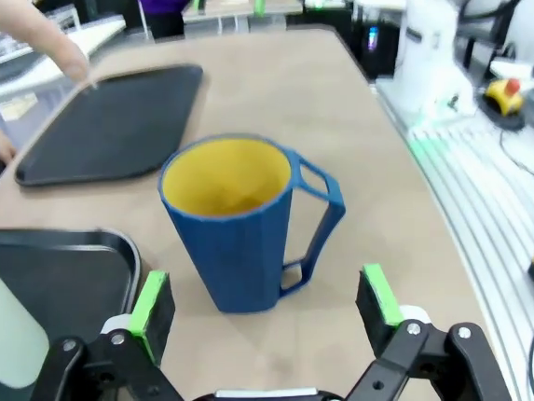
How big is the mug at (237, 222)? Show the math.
Real size: about 9.8 cm
Opposite edges: (187, 248), (330, 175)
Size in pixels = sqrt((330 - 187)^2 + (248 - 175)^2) = 161 px
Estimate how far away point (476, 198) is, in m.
0.518
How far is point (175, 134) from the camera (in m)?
0.445
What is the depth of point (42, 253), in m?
0.297
